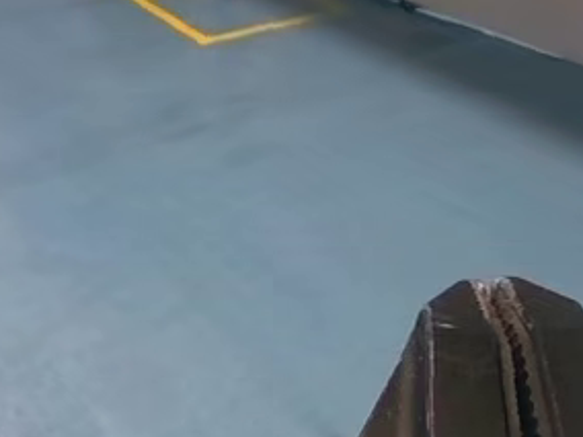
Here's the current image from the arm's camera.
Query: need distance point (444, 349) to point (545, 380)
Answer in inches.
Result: 0.4in
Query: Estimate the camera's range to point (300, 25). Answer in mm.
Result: 785mm
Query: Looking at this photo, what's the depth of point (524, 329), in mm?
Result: 79mm
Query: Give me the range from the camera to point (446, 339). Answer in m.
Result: 0.079m
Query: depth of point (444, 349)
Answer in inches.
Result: 3.0in
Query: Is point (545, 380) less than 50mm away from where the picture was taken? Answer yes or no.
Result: No
